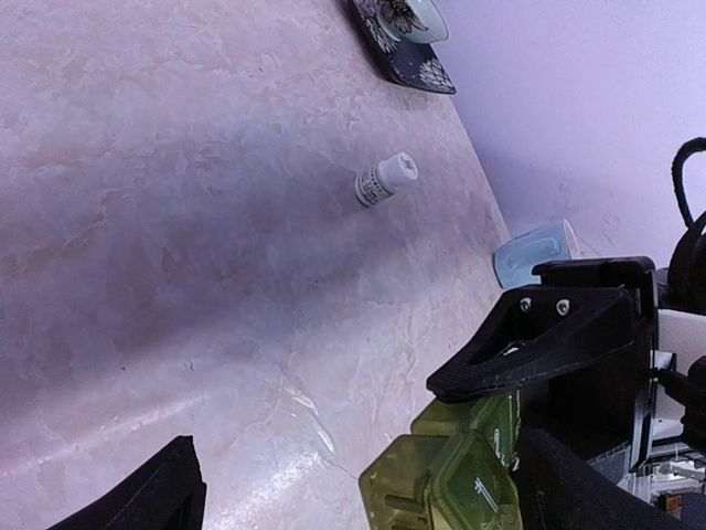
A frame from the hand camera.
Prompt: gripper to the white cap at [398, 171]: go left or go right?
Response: Right.

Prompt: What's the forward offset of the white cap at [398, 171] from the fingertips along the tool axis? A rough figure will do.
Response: 242 mm.

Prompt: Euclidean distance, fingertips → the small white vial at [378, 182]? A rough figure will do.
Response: 249 mm.

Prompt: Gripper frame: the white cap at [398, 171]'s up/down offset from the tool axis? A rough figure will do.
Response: 21 mm up.

